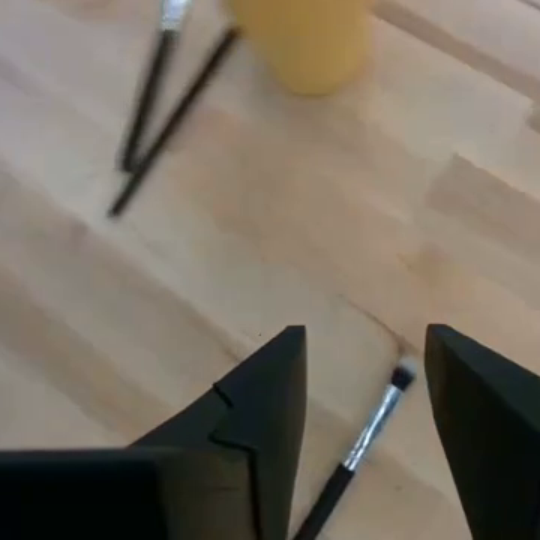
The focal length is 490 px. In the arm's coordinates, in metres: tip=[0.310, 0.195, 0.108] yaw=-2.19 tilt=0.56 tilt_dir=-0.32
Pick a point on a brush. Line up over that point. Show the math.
Brush: pixel (404, 372)
Going straight down, the gripper lands at: (400, 349)
Offset right in the picture: about 0.002 m
Offset up in the picture: about -0.010 m
Picture right, in the arm's axes = (cos(yaw), sin(yaw)) = (cos(-2.19), sin(-2.19)) = (-0.580, -0.814)
Picture up, in the arm's axes = (-sin(yaw), cos(yaw)) = (0.814, -0.580)
Move = offset right * picture right + offset up * picture up = 0.002 * (-0.580, -0.814) + (-0.010) * (0.814, -0.580) = (-0.009, 0.004) m
Goal = tip + move = (0.310, 0.195) + (-0.009, 0.004) = (0.301, 0.199) m
Distance to move = sqrt((-0.009)^2 + 0.004^2) = 0.010 m
Lined up already (within 0.02 m)? 0.010 < 0.02, so yes
